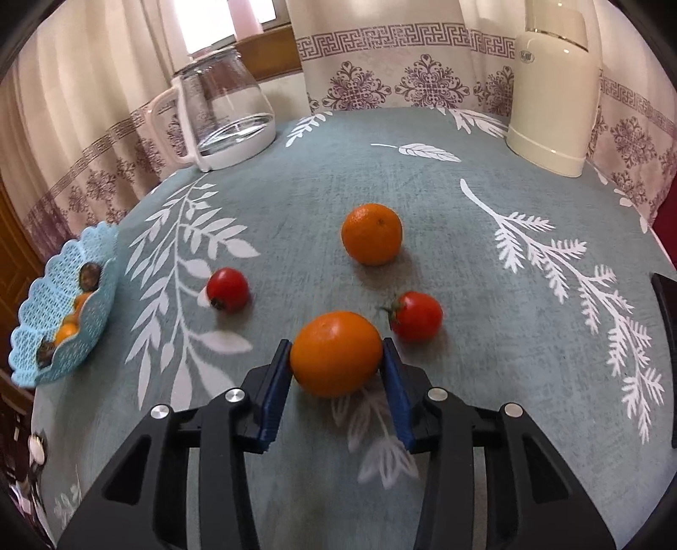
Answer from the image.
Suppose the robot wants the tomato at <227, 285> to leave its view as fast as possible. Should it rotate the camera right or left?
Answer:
right
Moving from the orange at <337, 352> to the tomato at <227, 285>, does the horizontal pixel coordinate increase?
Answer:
no
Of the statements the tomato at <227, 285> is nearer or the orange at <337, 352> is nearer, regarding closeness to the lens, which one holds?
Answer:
the orange is nearer
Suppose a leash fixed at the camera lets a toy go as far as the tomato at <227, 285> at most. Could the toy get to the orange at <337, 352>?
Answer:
yes
